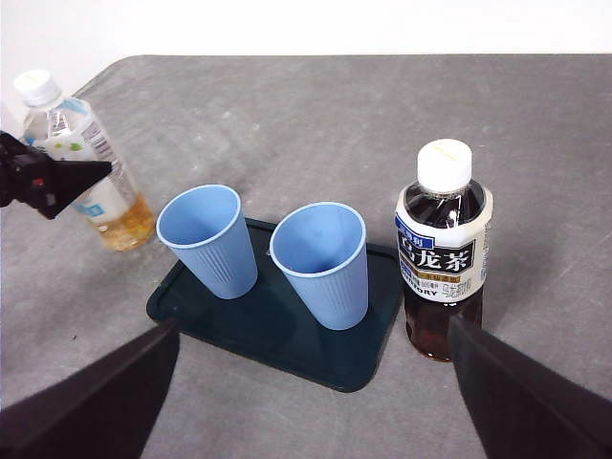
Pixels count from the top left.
**Question:** Which direction, right or left, gets the bottle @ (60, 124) over to the dark tray @ (266, 325)?
**Answer:** right

**Question:** On screen, is the bottle positioned down or up compared with the dark tray @ (266, 325)?
**Answer:** up

**Question:** Looking at this image, if the gripper moves 0.18m forward, will the fingertips travel beyond the bottle?
**Answer:** nope

